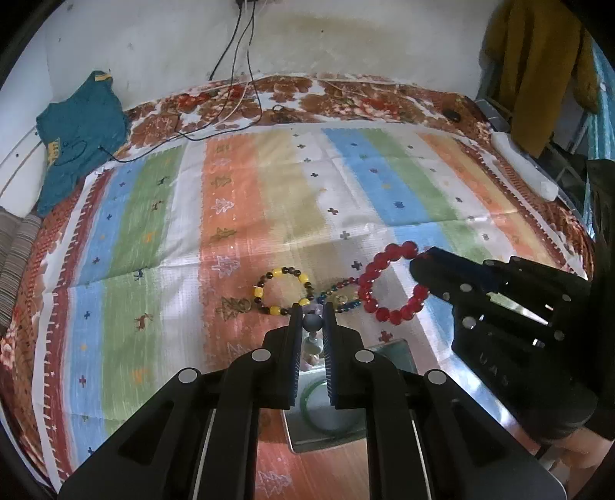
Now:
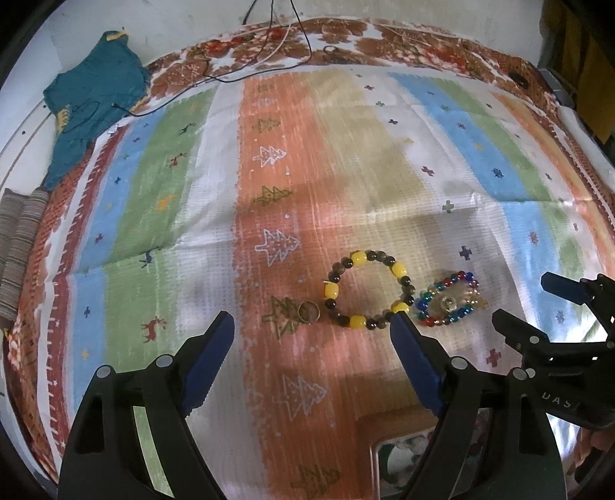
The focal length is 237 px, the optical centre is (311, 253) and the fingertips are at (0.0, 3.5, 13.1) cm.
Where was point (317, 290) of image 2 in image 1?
[250, 292]
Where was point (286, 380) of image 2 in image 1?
[229, 347]
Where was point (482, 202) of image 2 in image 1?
[375, 229]
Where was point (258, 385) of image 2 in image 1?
[212, 350]
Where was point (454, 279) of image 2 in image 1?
[345, 283]
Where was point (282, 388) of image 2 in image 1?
[227, 351]
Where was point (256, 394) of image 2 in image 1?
[211, 355]
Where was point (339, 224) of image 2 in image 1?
[265, 251]
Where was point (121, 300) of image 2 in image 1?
[117, 304]
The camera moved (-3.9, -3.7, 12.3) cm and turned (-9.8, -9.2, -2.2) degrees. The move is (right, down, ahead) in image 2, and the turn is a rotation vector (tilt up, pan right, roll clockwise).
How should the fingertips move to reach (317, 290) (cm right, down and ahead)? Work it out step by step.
Same point in image 1: (250, 292)
Lens distortion: small
With the camera's turn undone = (250, 292) rotated by (9.8, 9.2, 2.2) degrees = (289, 249)
Parallax in y = 249 − 290 = -41 px
Pixels from centre = 249 − 253 = -4 px
Depth = (focal length × move down − pixels from centre × move ahead) / parallax = (237 × (-3.7) − (-4) × 12.3) / (-41) = (-876.9 − (-49.2)) / (-41) = -827.7 / (-41) = 20.2 cm
Right of the camera = (x − centre x) × depth / focal length = (317 − 311) × 20.2 / 237 = 0.5 cm
Down from the camera = (y − centre y) × depth / focal length = (290 − 253) × 20.2 / 237 = 3.2 cm
From the fingertips = (right, down, depth) − fingertips = (0.5, 3.2, 20.2) − (0.0, 3.5, 13.1) = (0.5, -0.3, 7.1) cm
Would the fingertips close on that exact spot? no
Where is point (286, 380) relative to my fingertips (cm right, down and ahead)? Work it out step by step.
Same point in image 1: (229, 347)
Lens distortion: large, but it has little effect on this depth
With the camera's turn undone = (229, 347) rotated by (9.8, 9.2, 2.2) degrees = (270, 298)
Parallax in y = 298 − 380 = -82 px
Pixels from centre = 298 − 253 = 45 px
Depth = (focal length × move down − pixels from centre × move ahead) / parallax = (237 × (-3.7) − 45 × 12.3) / (-82) = (-876.9 − 553.5) / (-82) = -1430.4 / (-82) = 17.4 cm
Right of the camera ≈ -2.1 cm
Down from the camera ≈ 10.5 cm
From the fingertips = (right, down, depth) − fingertips = (-2.1, 10.5, 17.4) − (0.0, 3.5, 13.1) = (-2.1, 7.0, 4.3) cm
Would the fingertips close on that exact spot? no
